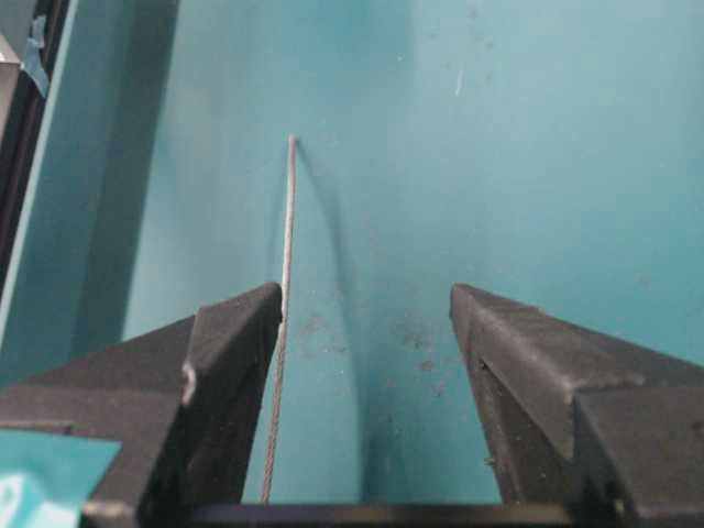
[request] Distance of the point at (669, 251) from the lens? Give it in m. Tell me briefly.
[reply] Looks like 0.222 m.
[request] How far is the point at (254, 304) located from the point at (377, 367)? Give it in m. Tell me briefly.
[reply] About 0.089 m apart.
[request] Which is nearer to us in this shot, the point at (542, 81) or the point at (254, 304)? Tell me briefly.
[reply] The point at (254, 304), it seems.
